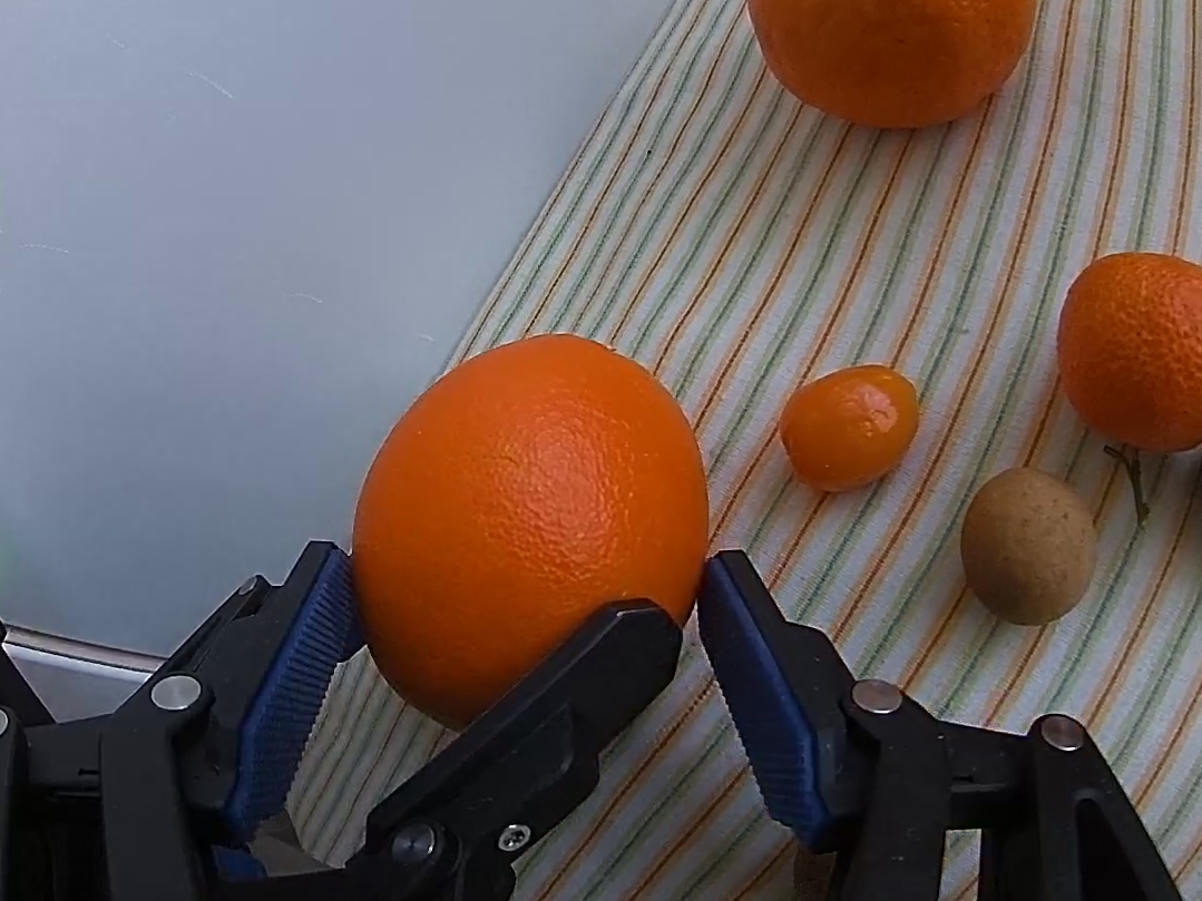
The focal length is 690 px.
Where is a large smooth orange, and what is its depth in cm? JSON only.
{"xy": [531, 522], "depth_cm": 9.9}
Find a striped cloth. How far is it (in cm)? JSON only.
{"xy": [1016, 183], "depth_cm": 14.4}
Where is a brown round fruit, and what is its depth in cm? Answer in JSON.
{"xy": [1029, 561], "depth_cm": 9.6}
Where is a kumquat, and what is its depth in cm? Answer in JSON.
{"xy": [849, 425], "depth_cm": 13.7}
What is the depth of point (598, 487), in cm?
10.2
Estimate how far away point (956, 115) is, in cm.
15.3
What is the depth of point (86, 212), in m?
0.173
